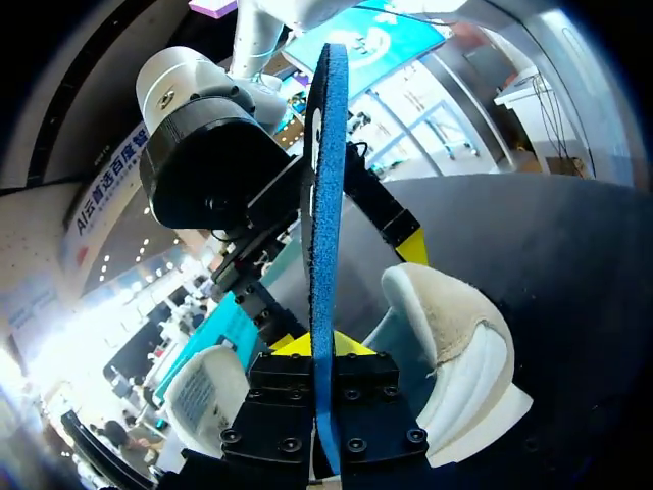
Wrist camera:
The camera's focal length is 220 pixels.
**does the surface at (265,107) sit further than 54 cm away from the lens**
no

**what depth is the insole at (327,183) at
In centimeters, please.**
6.6 cm

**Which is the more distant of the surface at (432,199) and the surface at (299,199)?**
the surface at (432,199)

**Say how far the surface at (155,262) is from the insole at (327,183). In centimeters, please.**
715.7 cm

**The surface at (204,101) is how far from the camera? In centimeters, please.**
6.7 cm

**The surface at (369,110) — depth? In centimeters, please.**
244.9 cm

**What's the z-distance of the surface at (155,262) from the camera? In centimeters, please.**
505.2 cm

